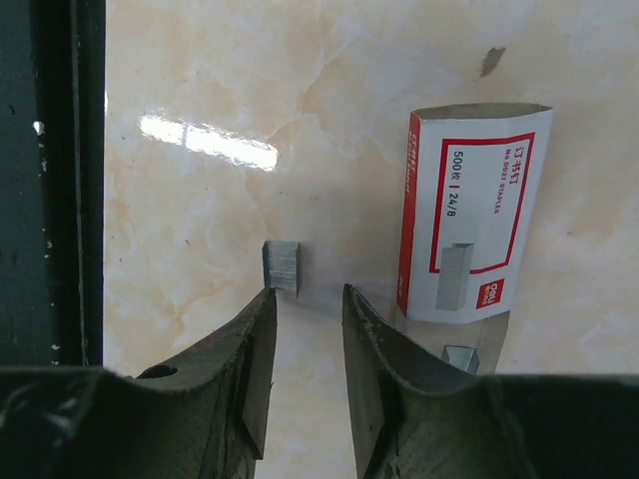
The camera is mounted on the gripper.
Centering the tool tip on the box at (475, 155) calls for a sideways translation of 45 millimetres right.
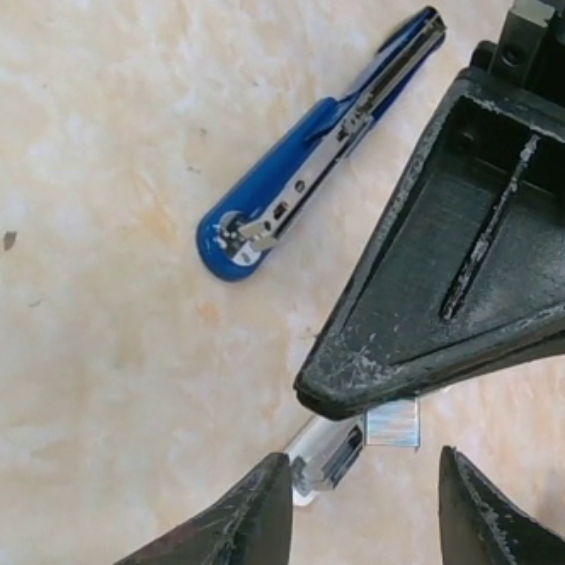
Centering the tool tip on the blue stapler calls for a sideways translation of 60 millimetres left.
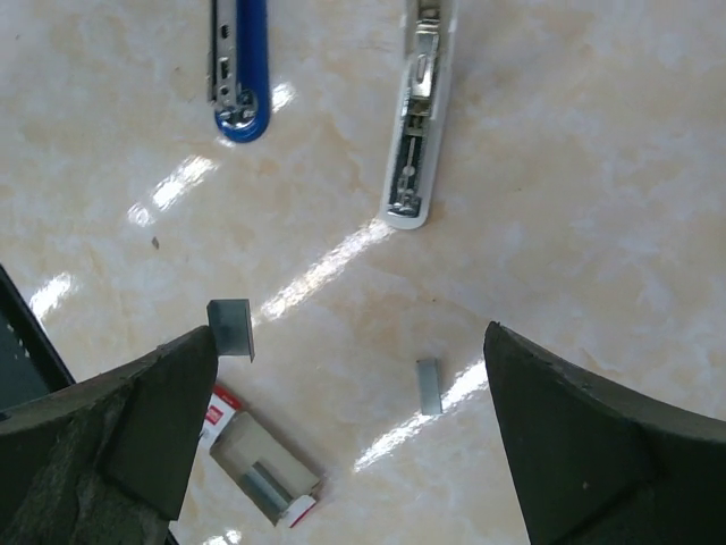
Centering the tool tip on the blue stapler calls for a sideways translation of 73 millimetres left.
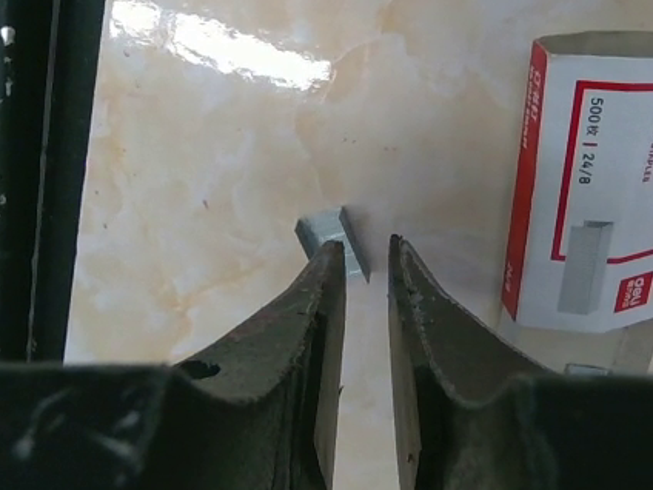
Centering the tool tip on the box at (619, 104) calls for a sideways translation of 51 millimetres right.
